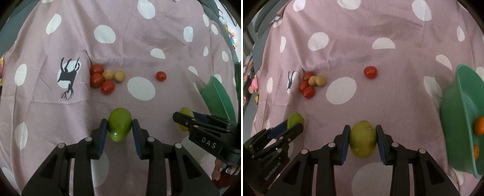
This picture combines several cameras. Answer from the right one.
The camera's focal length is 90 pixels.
By how much does the camera's distance to the lone red tomato @ column 370, row 72 exceed its distance to the duller yellow-green fruit @ column 363, row 138?
a: 0.083 m b: 0.134 m
Answer:
a
By how much does the camera's distance to the spot at pixel column 376, row 79 exceed its distance to the spot at pixel column 439, row 102?
a: 0.038 m b: 0.061 m
Answer:
b
By how much does the camera's distance to the spot at pixel column 426, row 46 exceed its distance to the spot at pixel column 304, row 135?
a: 0.047 m b: 0.016 m c: 0.009 m d: 0.027 m
Answer:
a
By how much does the camera's distance to the pink spotted cloth @ column 378, row 98 exceed its distance to the spot at pixel column 397, row 121?
a: 0.028 m b: 0.017 m
Answer:
a
distance camera the spot at pixel column 435, row 119
a: 0.015 m b: 0.052 m c: 0.028 m d: 0.099 m
Answer:
d
How much is the distance from the pink spotted cloth @ column 378, row 98 to the lone red tomato @ column 370, row 72?
a: 0.055 m b: 0.036 m c: 0.129 m d: 0.084 m
Answer:
a
Find the distance between the spot at pixel column 322, row 98 and the camera.
a: 0.044 m b: 0.189 m c: 0.092 m
Answer:
b
Distance between the duller yellow-green fruit @ column 363, row 138 and the spot at pixel column 304, row 135 please
a: 0.290 m b: 0.133 m
Answer:
b
